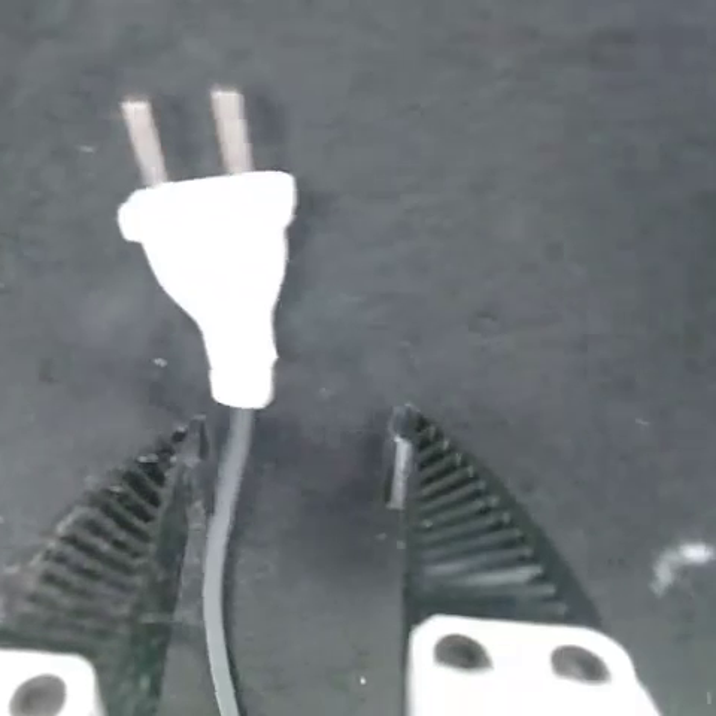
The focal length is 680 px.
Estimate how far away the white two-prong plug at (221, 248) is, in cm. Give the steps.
Real size ≈ 2.3 cm
Edges: (142, 245), (287, 251)
Apparent size = √((287 - 142)² + (251 - 245)²) = 145 px
Distance from the camera = focal length × real size / apparent size = 680 × 2.3 / 145 = 10.8 cm
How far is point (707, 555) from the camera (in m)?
0.14
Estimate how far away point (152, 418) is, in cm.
13.0
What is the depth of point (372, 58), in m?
0.10
